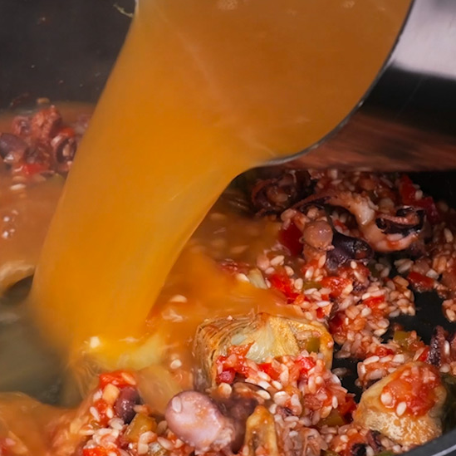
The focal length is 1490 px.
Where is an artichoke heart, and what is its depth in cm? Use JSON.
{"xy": [256, 341], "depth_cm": 54.4}
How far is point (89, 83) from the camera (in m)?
0.720
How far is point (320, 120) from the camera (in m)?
0.488
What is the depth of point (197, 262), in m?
0.596
